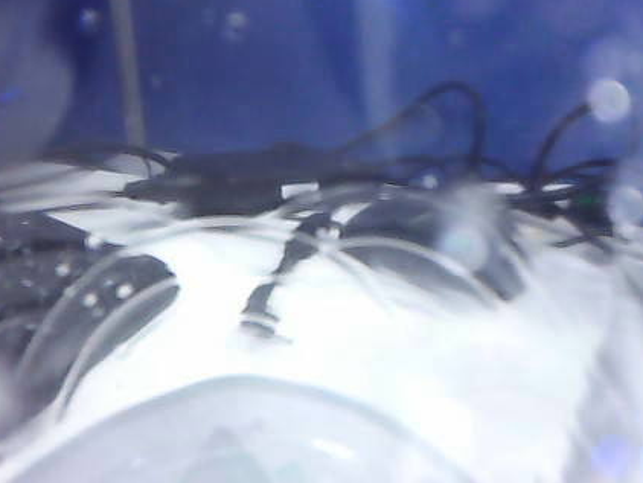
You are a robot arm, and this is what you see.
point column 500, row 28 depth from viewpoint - 537 mm.
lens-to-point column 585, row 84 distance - 523 mm.
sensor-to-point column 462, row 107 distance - 571 mm.
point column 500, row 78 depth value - 550 mm.
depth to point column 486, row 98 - 560 mm.
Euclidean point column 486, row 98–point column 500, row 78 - 19 mm.
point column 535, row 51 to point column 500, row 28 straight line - 33 mm.
